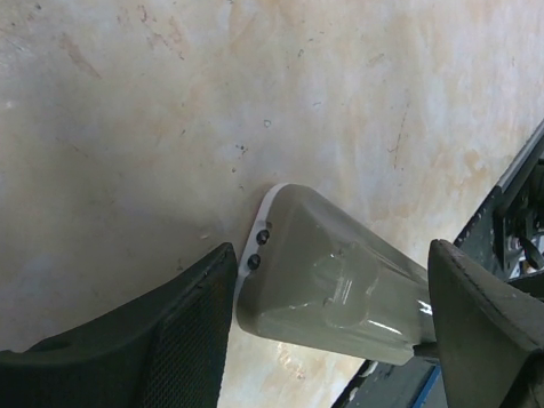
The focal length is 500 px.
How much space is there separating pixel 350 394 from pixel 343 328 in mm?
77

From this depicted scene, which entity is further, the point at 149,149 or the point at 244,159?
the point at 244,159

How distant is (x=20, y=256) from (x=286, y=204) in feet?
0.247

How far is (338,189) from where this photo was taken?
0.198 metres

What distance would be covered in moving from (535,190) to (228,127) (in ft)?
1.175

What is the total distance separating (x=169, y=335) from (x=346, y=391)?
0.541 ft

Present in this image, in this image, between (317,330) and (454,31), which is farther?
(454,31)

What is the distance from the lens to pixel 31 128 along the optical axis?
4.23 inches

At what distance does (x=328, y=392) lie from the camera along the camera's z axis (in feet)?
0.713

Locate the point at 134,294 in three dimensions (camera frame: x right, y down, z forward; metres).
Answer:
(-0.035, 0.023, 0.133)

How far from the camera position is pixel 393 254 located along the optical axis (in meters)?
0.193

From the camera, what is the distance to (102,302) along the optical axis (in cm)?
12.6

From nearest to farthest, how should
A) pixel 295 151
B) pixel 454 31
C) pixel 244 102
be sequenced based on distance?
1. pixel 244 102
2. pixel 295 151
3. pixel 454 31

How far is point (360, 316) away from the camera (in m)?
0.177

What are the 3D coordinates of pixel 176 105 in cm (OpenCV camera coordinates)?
(-2.5, -2.6, 13.3)

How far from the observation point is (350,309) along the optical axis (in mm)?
172

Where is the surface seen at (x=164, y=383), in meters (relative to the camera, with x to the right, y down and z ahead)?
(-0.017, 0.029, 0.084)

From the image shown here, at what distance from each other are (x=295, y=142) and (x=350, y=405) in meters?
0.132

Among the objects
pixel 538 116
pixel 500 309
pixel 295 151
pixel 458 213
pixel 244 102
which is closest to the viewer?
pixel 500 309

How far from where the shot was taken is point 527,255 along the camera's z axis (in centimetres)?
41.2

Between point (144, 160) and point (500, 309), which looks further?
point (144, 160)

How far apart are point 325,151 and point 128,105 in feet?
0.278

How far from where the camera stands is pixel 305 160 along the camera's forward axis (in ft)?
0.588
